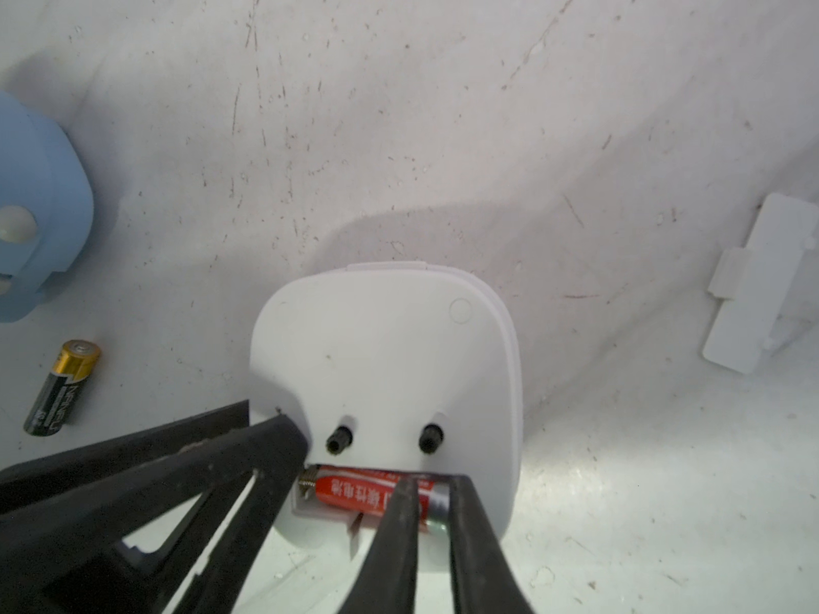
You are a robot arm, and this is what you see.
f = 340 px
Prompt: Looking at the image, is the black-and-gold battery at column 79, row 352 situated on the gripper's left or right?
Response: Left

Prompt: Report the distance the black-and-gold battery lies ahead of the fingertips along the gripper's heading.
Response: Approx. 76 mm

